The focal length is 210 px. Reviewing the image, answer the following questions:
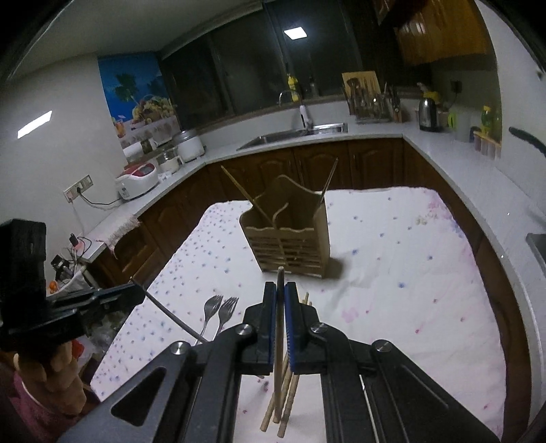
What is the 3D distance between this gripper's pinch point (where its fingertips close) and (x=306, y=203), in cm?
23.7

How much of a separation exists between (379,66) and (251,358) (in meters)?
2.119

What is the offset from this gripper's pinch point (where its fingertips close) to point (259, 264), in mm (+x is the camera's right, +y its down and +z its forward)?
(-34, 22, 272)

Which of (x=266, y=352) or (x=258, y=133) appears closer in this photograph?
(x=266, y=352)

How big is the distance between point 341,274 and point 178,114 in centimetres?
242.3

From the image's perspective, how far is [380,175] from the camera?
1082 mm

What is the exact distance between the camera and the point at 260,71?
1.581 meters

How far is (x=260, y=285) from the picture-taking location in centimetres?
38.0

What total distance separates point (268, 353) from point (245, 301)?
0.303m

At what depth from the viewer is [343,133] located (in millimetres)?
1070

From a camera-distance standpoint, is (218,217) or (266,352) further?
(218,217)

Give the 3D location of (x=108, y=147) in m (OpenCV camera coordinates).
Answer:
(-1.298, -0.663, 1.126)

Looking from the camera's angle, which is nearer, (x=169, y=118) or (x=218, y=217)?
(x=218, y=217)

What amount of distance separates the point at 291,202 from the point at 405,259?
233 mm

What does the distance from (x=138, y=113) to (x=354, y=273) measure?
6.910 feet

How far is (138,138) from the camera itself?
142.5 centimetres

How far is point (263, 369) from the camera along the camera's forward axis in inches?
2.63

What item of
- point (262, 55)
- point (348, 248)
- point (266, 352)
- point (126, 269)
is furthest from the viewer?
point (262, 55)

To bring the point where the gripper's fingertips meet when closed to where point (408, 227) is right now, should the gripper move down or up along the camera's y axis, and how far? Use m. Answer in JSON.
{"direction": "up", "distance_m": 0.049}

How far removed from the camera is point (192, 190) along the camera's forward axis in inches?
51.68

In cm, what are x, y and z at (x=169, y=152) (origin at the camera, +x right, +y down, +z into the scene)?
(-86.2, -65.4, 143.5)

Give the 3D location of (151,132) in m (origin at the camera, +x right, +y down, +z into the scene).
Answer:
(-1.178, -0.950, 1.543)

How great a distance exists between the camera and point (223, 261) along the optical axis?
46.2 cm

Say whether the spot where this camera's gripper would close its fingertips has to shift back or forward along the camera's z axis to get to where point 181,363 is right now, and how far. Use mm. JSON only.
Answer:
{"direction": "back", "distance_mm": 71}

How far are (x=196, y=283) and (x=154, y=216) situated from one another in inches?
31.75

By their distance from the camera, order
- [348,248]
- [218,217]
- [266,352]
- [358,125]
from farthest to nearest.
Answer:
[358,125] → [218,217] → [348,248] → [266,352]

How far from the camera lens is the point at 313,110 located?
1489mm
